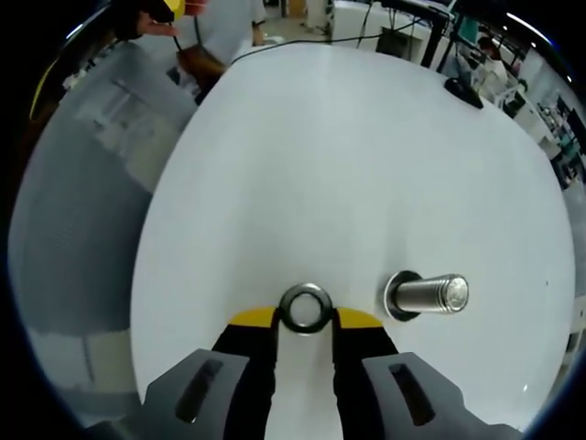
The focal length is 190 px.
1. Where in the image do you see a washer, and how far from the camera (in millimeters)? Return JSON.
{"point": [304, 309], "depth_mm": 121}
